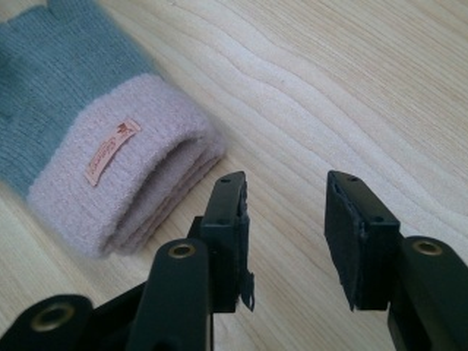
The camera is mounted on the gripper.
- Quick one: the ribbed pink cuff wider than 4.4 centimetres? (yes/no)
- yes
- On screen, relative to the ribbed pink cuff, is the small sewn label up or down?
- up
